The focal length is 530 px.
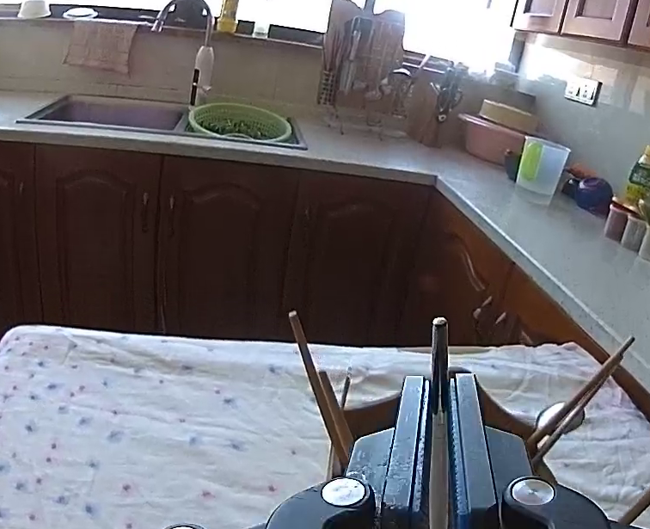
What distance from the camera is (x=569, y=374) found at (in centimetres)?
65.7

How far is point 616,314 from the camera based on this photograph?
29.05 inches

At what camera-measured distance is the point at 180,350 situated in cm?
58.8

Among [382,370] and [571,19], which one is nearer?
[382,370]

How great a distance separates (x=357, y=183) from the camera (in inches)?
53.30

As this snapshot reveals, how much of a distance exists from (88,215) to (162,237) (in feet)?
0.69

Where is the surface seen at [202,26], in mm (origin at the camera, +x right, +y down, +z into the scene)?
(-440, -783, 1631)

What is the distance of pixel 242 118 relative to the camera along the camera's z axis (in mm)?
1480

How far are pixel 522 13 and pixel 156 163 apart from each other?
3.871 ft

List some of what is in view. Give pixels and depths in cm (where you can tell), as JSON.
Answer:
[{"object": "cloth-covered table", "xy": [115, 431], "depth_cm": 46.3}, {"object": "green colander", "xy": [240, 121], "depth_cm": 147.5}, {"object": "single wooden chopstick", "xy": [438, 508]}, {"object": "grey counter", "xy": [528, 224], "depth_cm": 110.1}]

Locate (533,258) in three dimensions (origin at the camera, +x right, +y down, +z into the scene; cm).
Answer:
(37.6, -1.1, 91.2)

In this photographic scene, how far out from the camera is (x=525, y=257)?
3.054ft

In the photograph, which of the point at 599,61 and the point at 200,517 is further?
the point at 599,61

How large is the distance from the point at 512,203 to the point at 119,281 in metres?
1.05

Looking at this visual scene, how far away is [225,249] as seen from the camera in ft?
4.52

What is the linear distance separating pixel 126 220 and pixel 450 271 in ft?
2.70

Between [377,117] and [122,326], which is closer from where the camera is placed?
[122,326]

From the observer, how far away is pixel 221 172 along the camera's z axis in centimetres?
128.9
